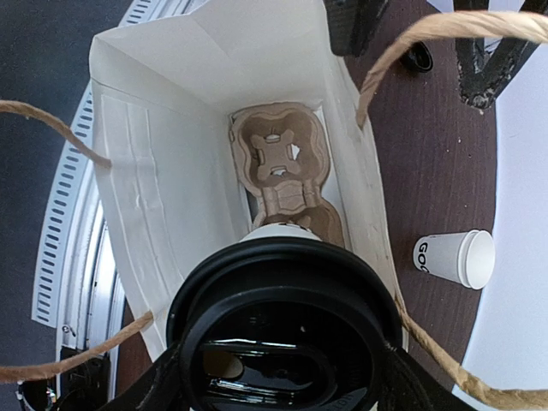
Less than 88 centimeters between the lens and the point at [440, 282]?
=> Yes.
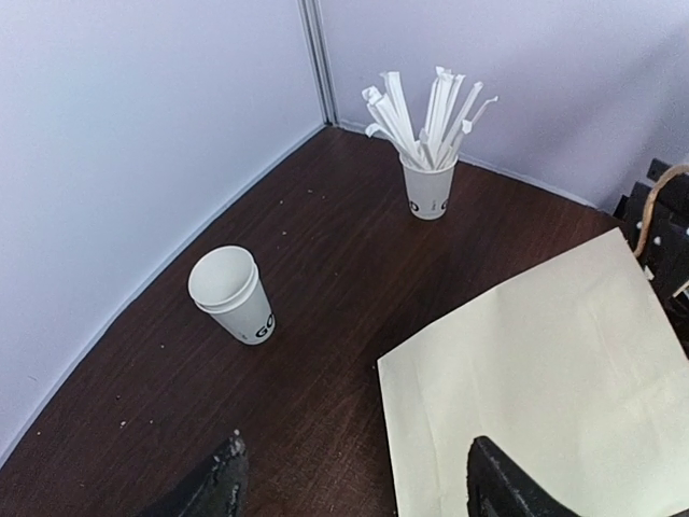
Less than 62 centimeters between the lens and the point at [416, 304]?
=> Yes.
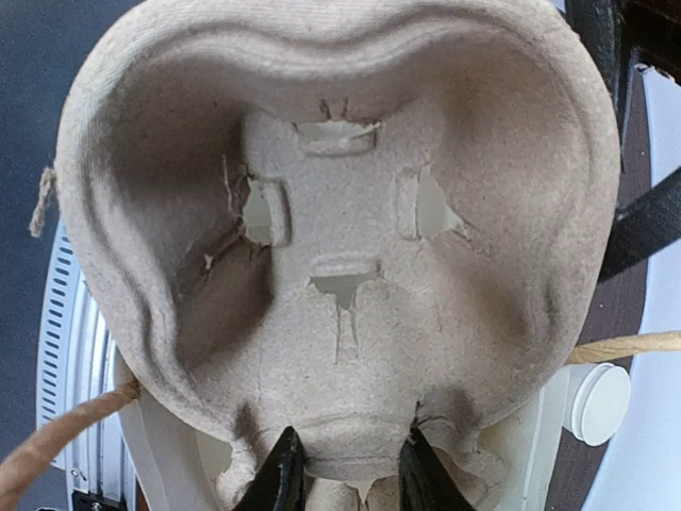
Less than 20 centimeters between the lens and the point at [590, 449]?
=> No.
